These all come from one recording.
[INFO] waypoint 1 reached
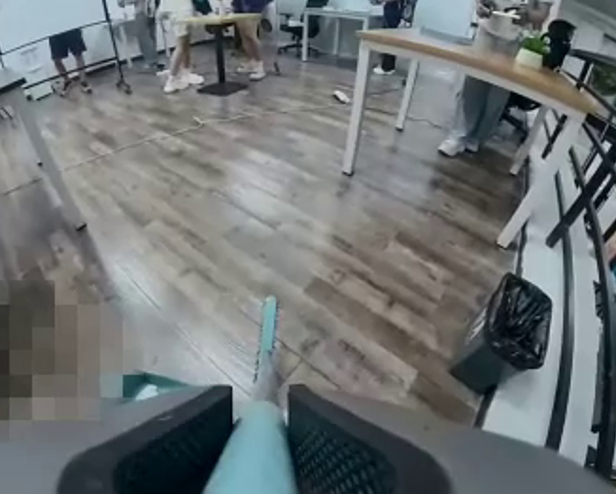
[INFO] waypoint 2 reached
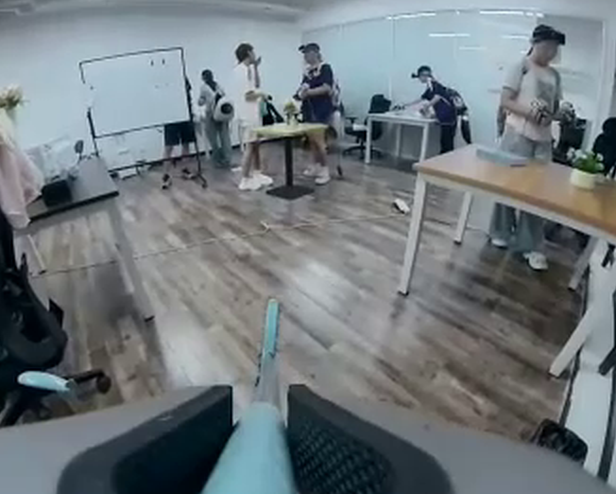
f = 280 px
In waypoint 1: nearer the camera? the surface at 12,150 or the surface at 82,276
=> the surface at 82,276
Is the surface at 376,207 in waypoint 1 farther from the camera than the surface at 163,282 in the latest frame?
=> nope
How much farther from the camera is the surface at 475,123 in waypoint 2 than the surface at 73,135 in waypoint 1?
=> 1.9 meters
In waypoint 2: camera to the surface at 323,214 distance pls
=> 2.6 meters
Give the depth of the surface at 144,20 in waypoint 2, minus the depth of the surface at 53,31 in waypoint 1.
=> 1.7 meters
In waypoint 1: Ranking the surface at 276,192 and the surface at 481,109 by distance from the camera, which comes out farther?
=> the surface at 481,109
